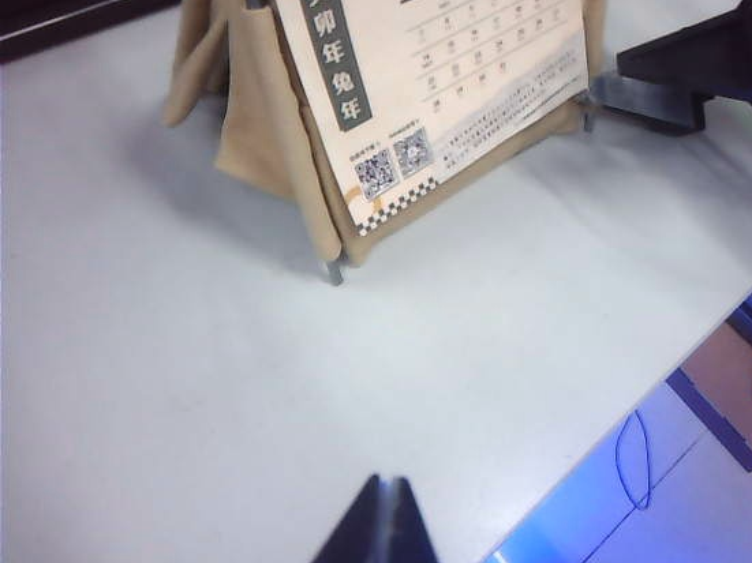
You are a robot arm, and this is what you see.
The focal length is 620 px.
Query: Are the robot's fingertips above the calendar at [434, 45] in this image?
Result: no
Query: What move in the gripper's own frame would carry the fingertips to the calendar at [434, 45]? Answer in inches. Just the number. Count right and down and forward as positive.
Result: +0.1, -1.0, +7.9
